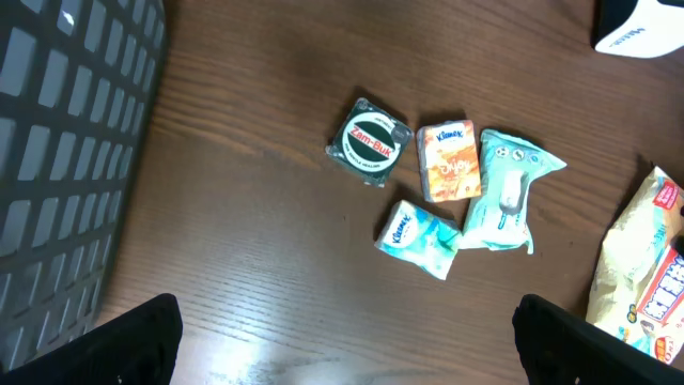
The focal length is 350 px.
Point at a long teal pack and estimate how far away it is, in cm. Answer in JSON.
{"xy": [516, 162], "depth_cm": 33.5}
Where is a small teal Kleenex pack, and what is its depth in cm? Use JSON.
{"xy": [419, 236], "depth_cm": 32.2}
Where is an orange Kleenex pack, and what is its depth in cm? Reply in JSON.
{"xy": [447, 149], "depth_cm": 32.8}
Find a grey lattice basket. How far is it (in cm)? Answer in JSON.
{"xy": [81, 46], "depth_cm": 17.6}
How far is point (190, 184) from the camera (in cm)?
32.6
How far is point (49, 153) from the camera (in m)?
0.171
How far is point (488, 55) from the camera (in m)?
0.365
